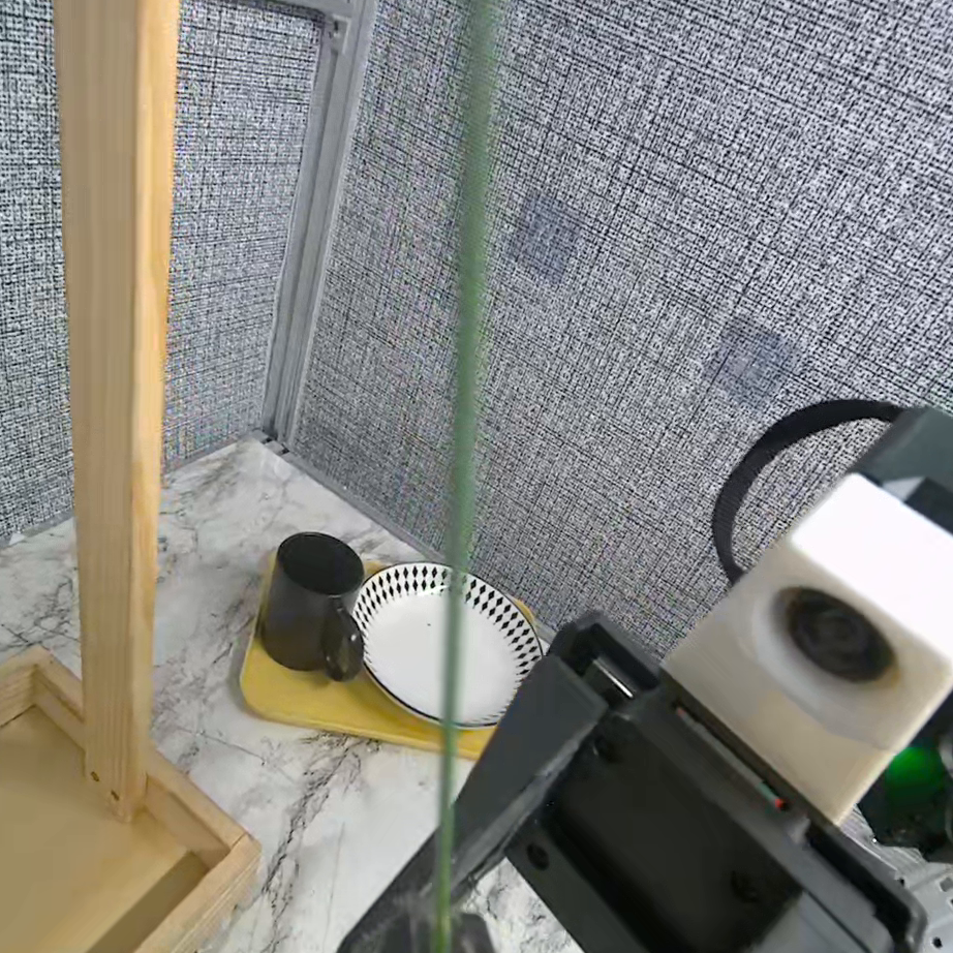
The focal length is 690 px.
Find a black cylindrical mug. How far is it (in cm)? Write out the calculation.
Location: (321, 573)
Opposite edges: (265, 605), (350, 607)
Size in pixels = sqrt((350 - 265)**2 + (607 - 605)**2) = 85 px
Real size ~ 7.5 cm
Depth = focal length * real size / size in pixels = 690 * 7.5 / 85 = 60.9 cm
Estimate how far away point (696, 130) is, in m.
0.593
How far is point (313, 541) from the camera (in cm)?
63.8
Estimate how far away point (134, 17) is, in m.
0.232
